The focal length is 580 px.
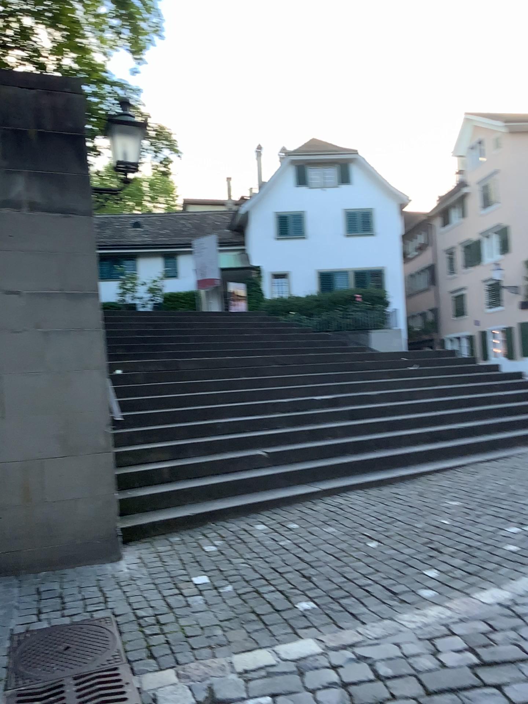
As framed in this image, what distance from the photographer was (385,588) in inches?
134

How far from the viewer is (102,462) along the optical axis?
163 inches

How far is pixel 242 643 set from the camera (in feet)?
9.27

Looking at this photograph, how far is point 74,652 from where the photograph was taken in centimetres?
278

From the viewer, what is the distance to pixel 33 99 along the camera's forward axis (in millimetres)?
4180

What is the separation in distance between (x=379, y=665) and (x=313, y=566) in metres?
1.23

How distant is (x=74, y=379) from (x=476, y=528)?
9.99 feet

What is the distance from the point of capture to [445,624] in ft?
9.51

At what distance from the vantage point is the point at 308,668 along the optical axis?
257cm

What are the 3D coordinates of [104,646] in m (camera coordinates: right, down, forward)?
(-0.77, 1.46, 2.83)

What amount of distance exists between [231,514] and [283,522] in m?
0.47

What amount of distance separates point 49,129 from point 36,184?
42 centimetres

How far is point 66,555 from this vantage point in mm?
3963

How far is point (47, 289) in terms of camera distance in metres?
4.12

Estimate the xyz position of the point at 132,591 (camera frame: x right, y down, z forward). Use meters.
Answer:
(-0.78, 1.47, 3.48)

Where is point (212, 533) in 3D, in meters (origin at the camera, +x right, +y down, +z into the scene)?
(-0.39, 1.43, 4.43)

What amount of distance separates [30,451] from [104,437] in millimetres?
495
